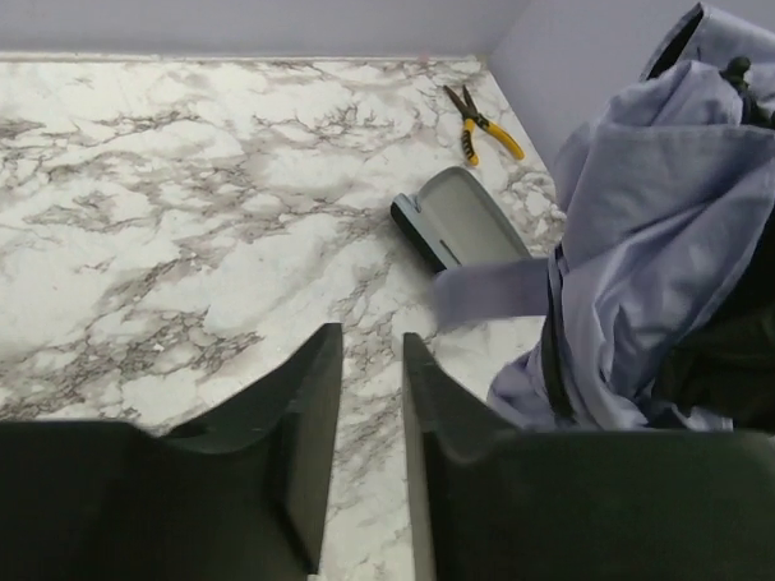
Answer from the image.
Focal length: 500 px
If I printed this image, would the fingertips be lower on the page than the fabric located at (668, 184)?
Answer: yes
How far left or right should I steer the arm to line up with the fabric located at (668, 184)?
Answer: 5.8 centimeters to the right
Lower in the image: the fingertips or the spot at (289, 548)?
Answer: the spot at (289, 548)
